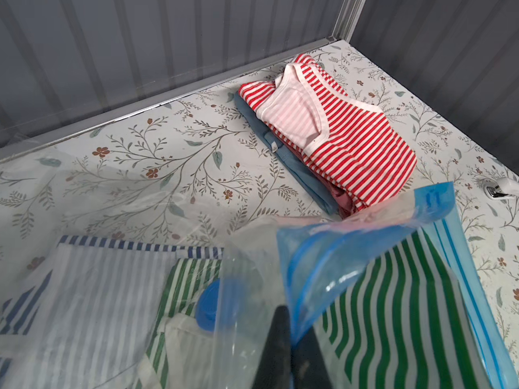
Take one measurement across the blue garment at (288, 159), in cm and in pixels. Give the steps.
Real size ~ 24.8 cm
Endpoints: (234, 98), (337, 213)
Size in pixels = sqrt((337 - 234)**2 + (213 - 98)**2) = 154 px
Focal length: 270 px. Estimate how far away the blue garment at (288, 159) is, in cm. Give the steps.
Depth = focal length * real size / size in pixels = 270 * 24.8 / 154 = 43.5 cm
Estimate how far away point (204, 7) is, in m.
0.43
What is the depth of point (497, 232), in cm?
44.8
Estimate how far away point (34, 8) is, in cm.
29.6
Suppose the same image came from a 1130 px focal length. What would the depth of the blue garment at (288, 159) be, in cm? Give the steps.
Depth = focal length * real size / size in pixels = 1130 * 24.8 / 154 = 182.0 cm
